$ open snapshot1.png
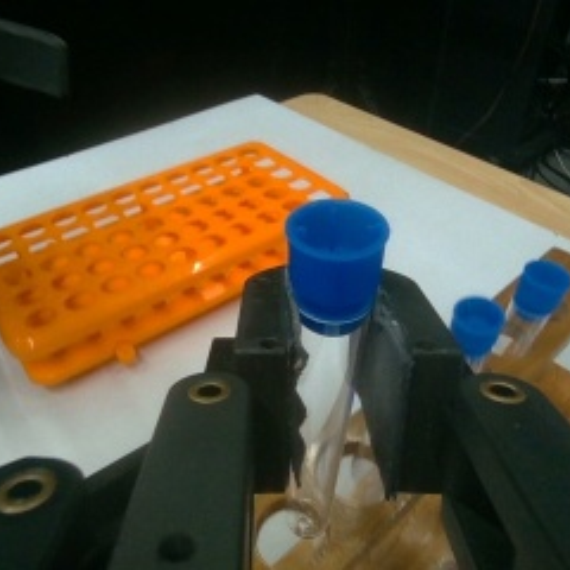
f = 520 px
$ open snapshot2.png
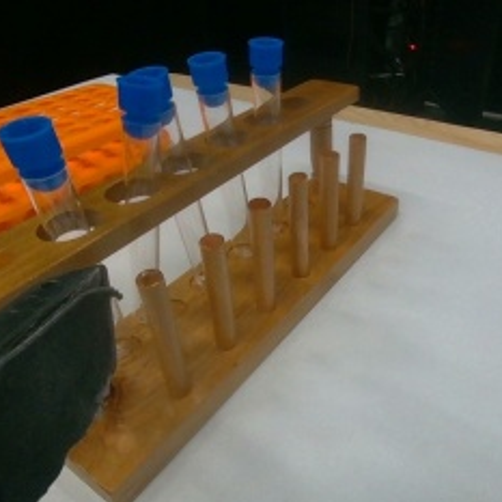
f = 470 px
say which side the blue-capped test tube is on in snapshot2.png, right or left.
Left
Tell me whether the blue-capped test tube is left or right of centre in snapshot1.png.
Right
